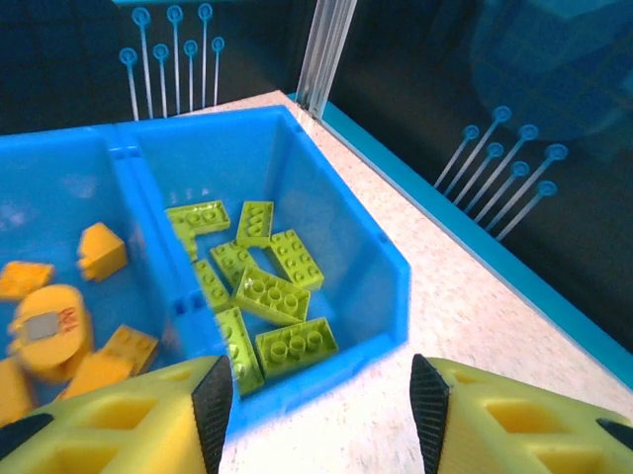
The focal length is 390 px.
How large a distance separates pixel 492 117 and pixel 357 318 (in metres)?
0.298

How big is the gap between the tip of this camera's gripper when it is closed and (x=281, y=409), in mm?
185

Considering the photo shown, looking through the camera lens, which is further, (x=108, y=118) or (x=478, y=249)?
(x=478, y=249)

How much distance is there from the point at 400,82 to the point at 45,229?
1.474 ft

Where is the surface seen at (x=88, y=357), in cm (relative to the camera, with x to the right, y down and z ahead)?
(-15.0, 8.0, 25.1)

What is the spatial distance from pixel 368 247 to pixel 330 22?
1.290ft

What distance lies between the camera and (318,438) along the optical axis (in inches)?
11.60

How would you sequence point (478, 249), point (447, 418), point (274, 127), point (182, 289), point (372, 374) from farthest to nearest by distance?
point (478, 249), point (274, 127), point (372, 374), point (182, 289), point (447, 418)

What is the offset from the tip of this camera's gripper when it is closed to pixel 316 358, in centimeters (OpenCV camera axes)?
(-0.2, 6.5, 21.9)

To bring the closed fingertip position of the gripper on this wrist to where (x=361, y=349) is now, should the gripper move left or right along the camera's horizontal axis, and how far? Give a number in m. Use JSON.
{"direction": "right", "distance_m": 0.033}

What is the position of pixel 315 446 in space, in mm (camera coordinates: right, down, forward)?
(-1, 160, 290)

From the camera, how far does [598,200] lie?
0.404 meters

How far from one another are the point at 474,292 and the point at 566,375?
118 millimetres

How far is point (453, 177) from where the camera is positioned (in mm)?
521

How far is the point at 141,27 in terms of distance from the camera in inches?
15.81

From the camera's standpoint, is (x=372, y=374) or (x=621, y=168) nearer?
(x=372, y=374)

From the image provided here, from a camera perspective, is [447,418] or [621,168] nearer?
[447,418]

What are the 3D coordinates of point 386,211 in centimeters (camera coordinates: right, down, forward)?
(8.7, -3.1, 47.9)

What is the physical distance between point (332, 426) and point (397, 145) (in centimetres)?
40.6

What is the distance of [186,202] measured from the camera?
38.0 centimetres

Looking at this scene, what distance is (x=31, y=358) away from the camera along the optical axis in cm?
25.0

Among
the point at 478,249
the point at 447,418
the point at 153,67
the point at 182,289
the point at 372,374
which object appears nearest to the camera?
the point at 447,418

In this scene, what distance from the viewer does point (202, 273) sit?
0.331 metres

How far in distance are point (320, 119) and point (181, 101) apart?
0.212m

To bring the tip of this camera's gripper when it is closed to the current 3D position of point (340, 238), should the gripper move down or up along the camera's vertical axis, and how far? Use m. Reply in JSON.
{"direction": "up", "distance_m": 0.033}

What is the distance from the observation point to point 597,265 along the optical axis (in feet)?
1.404

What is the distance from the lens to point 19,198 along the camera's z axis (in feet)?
0.952
